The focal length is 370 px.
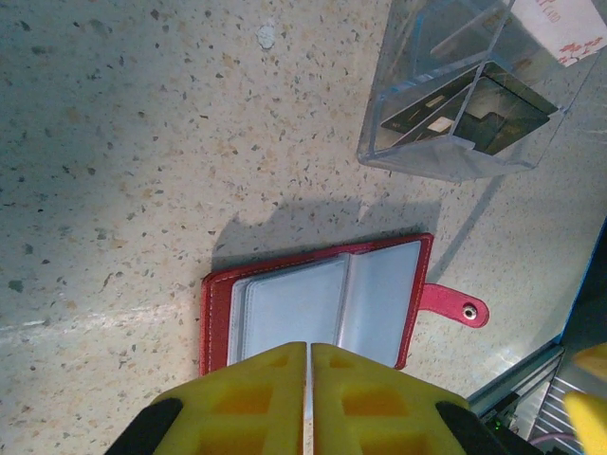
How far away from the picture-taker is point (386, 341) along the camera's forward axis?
239 millimetres

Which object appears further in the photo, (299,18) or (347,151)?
(347,151)

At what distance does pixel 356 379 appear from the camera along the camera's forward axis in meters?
0.07

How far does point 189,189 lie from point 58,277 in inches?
1.98

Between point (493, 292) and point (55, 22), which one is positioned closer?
point (55, 22)

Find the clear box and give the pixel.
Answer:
[455,143]

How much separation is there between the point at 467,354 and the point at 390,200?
0.780 feet

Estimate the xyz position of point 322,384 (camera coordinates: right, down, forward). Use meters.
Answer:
(0.004, 0.030, 0.069)

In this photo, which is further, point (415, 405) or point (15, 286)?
point (15, 286)

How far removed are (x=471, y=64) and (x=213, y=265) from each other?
129 mm

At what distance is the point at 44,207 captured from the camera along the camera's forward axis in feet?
0.35

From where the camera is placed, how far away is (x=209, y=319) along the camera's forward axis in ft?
0.49

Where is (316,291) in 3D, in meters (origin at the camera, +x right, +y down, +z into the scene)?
(0.006, 0.031, 0.180)

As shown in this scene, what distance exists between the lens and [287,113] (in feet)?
0.50

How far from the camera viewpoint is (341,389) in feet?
0.23

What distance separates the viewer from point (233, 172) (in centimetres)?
14.4

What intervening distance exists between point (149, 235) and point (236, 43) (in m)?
0.07

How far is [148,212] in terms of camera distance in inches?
5.04
